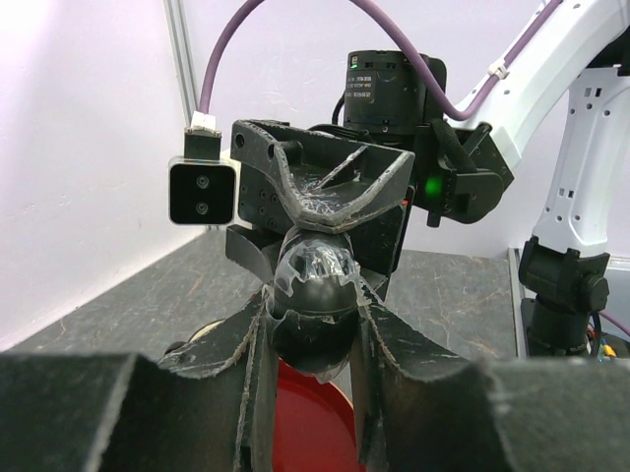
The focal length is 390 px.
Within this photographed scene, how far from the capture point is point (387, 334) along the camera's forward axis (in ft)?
0.284

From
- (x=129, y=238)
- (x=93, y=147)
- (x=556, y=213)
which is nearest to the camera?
(x=556, y=213)

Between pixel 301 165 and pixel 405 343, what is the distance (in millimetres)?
131

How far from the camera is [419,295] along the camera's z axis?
64.6 cm

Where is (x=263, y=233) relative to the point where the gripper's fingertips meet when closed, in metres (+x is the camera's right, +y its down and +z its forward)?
(-0.032, -0.021, 0.080)

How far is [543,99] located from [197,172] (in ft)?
0.924

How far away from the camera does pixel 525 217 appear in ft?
2.470

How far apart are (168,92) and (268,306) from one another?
897 mm

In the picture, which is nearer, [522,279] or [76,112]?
[522,279]

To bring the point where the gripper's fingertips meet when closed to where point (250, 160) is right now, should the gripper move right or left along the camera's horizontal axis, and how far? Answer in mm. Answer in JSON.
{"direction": "left", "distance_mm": 35}

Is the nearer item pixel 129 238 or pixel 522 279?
pixel 522 279

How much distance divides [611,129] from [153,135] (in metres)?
0.811

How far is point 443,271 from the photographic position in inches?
28.28

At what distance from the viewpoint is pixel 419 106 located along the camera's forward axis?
0.856ft

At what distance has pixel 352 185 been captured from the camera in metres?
0.167

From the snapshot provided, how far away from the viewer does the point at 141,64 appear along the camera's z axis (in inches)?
31.17

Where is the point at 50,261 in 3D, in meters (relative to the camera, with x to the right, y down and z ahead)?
(-0.465, 0.040, 0.658)

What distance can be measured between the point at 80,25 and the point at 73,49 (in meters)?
0.047

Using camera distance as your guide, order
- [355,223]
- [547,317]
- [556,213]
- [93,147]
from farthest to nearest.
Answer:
[93,147] → [547,317] → [556,213] → [355,223]

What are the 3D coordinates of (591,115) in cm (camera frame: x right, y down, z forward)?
(27.5, -12.4, 38.8)

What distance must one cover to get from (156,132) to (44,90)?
0.238 meters

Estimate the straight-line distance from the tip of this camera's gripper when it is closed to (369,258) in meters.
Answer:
0.062

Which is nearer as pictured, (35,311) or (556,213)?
(556,213)

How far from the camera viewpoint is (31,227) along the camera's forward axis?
624 mm

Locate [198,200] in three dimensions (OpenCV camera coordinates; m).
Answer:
(-0.078, -0.024, 0.245)

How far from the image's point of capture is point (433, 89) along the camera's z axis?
0.258m

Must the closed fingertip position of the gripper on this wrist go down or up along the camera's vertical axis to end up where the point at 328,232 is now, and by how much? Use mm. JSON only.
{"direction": "up", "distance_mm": 20}
